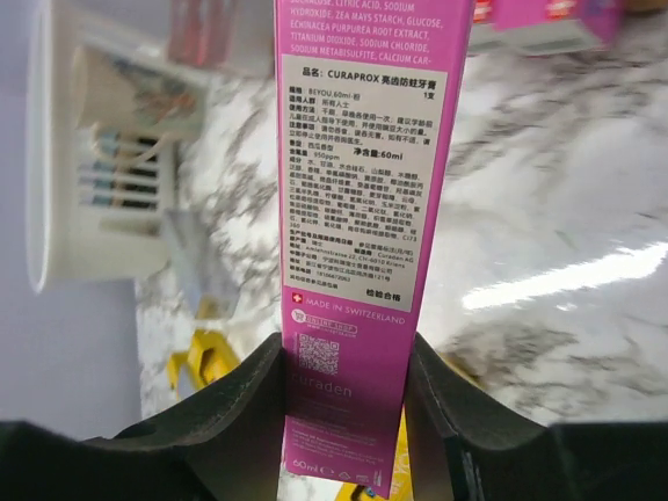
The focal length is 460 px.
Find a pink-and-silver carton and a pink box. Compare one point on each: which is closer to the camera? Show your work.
Pink-and-silver carton: at (370, 69), depth ≈ 8.7 cm
Pink box: at (538, 28), depth ≈ 17.7 cm
Compare the depths: 8.7 < 17.7
Closer to the camera: pink-and-silver carton
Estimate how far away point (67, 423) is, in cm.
76.7
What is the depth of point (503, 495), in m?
0.046
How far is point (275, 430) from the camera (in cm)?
11.0
